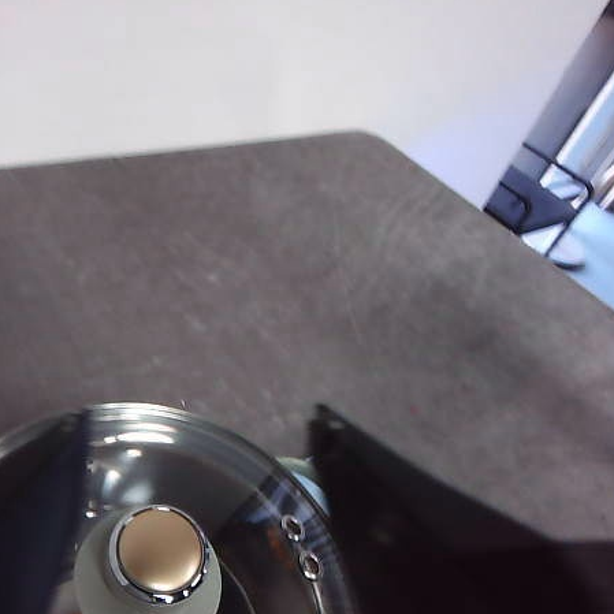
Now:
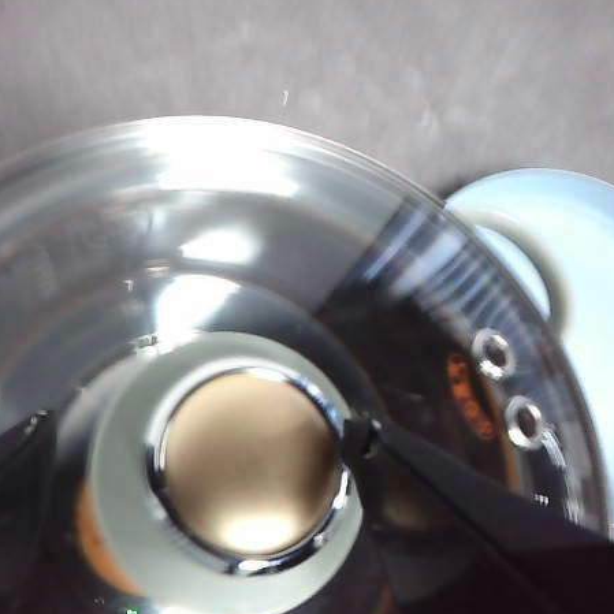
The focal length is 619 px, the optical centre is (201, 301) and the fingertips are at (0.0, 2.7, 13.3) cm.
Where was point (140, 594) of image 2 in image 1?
out of view
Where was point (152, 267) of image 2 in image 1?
[102, 505]
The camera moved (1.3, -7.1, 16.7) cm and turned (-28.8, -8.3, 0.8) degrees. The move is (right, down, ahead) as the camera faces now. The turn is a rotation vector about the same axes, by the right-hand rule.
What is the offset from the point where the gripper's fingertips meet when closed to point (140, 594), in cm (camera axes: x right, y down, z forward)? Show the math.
In image 1: out of view, so can't triangulate
Estimated depth ≈ 15.5 cm
Right of the camera = (x - centre x) × depth / focal length = (140 - 201) × 15.5 / 619 = -1.5 cm
Down from the camera = (y - centre y) × depth / focal length = (594 - 301) × 15.5 / 619 = 7.3 cm
Offset = (right, down, depth) - fingertips = (-1.5, 7.3, 15.5) - (0.0, 2.7, 13.3) = (-1.5, 4.6, 2.2) cm
Is that point where the fingertips would close? no
